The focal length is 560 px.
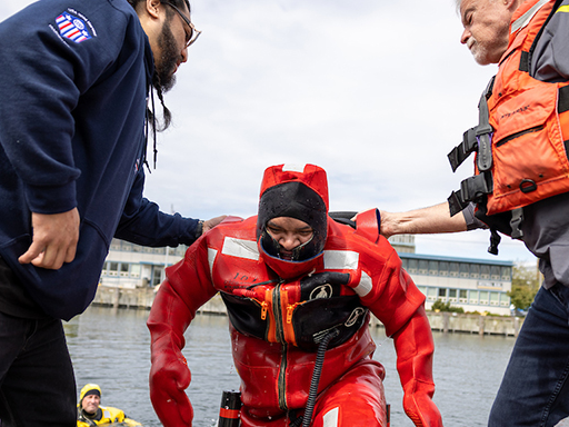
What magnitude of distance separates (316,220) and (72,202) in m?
1.63

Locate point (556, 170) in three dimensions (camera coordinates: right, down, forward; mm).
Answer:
(1003, -158, 2065)

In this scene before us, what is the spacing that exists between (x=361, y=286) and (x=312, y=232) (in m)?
0.45

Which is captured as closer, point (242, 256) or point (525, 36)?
point (525, 36)

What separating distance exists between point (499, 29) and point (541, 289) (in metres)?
1.28

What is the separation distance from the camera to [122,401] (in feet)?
39.9

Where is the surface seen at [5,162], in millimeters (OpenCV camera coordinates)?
(-947, -172, 1912)

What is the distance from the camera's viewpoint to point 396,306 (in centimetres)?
348

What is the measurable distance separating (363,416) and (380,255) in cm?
94

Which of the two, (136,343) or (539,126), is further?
(136,343)

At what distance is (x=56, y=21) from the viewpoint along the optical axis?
1832 millimetres

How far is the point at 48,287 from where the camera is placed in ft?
6.50

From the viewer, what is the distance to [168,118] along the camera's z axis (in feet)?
10.8

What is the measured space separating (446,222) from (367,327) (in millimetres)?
950

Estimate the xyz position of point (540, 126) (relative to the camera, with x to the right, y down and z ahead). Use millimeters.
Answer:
(981, -334, 2137)

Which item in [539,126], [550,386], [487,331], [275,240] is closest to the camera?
[539,126]

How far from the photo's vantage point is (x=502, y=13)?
2.70 m

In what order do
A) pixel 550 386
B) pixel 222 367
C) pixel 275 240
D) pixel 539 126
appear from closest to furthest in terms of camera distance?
1. pixel 539 126
2. pixel 550 386
3. pixel 275 240
4. pixel 222 367

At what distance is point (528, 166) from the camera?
7.11 ft

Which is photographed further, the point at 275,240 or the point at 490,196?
the point at 275,240

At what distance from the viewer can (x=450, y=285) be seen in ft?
195

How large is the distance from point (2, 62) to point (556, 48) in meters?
1.96

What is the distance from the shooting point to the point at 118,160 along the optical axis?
7.30 ft
